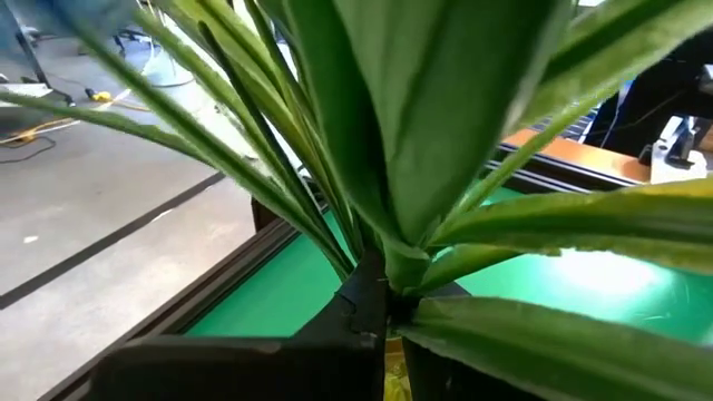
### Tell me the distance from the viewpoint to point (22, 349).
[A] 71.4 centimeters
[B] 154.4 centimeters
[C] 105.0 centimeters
C

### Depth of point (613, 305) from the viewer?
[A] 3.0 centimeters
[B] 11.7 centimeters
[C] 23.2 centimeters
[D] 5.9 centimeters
C

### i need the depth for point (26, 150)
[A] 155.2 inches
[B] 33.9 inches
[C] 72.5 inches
C

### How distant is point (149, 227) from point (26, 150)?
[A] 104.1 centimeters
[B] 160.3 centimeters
A

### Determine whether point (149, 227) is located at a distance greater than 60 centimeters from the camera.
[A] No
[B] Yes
B

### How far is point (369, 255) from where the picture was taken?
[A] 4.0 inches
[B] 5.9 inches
A

